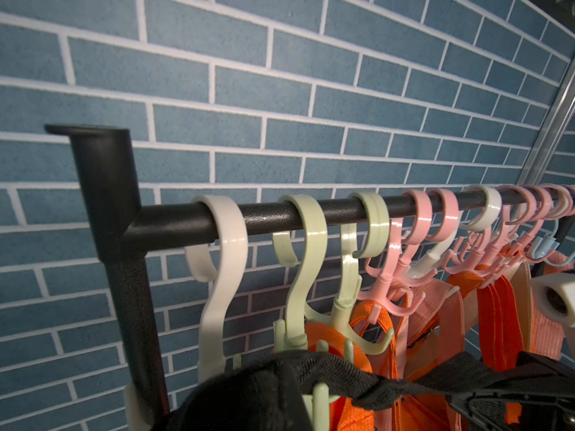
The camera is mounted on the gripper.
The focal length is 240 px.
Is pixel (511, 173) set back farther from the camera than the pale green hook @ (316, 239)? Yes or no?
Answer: Yes.
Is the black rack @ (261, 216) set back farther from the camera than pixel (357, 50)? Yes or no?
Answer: No.
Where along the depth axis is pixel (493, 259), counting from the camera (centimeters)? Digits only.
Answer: 32.8
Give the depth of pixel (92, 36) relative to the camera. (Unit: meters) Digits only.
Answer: 0.212
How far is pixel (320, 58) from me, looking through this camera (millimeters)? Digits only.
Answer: 307
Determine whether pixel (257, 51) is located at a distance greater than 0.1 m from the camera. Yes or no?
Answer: Yes.
